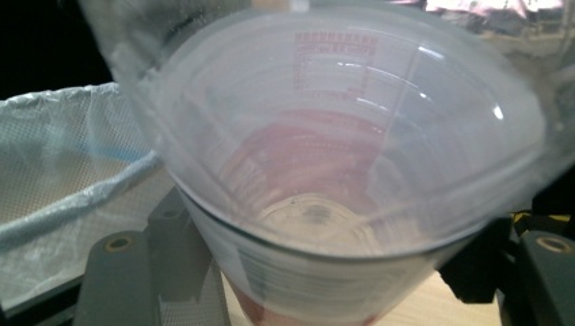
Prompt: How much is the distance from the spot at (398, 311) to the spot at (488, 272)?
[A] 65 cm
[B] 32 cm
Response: [B]

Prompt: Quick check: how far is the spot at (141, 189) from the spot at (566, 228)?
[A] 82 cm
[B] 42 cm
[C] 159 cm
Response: [C]

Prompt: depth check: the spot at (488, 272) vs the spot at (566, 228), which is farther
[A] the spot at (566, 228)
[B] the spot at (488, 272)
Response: [A]

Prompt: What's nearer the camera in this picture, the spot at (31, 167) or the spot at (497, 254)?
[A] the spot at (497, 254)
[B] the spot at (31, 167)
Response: [A]

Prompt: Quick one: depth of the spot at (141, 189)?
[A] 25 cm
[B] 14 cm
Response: [B]

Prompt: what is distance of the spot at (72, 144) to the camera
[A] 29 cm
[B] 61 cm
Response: [A]

